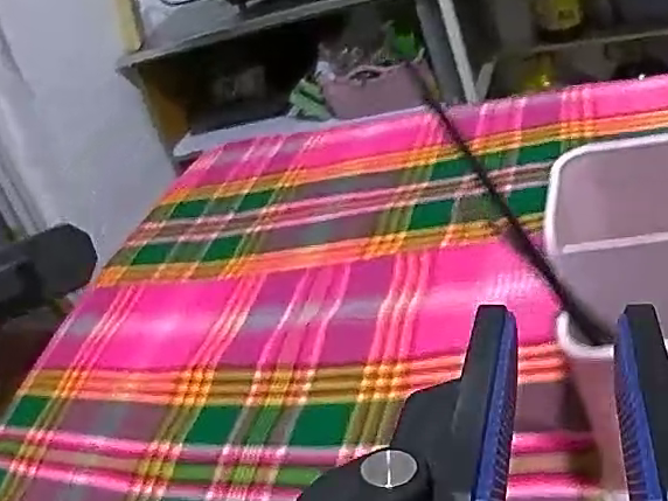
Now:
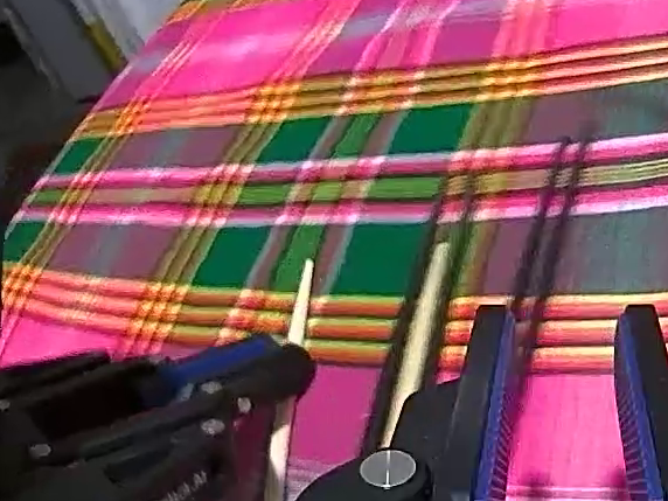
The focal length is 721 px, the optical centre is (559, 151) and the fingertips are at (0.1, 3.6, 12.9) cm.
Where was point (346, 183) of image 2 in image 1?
[258, 469]
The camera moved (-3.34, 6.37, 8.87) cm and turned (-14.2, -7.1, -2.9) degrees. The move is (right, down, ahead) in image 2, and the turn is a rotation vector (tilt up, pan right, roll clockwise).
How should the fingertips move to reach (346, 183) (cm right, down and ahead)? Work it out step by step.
Same point in image 1: (258, 469)
Lens distortion: too large to triangulate
Estimated depth: about 31.8 cm
Right of the camera: about -9.7 cm
Down from the camera: about 1.5 cm
From the fingertips = (right, down, depth) - fingertips = (-9.7, 1.5, 31.8) - (0.1, 3.6, 12.9) = (-9.8, -2.1, 18.9) cm
Between the fingers? no
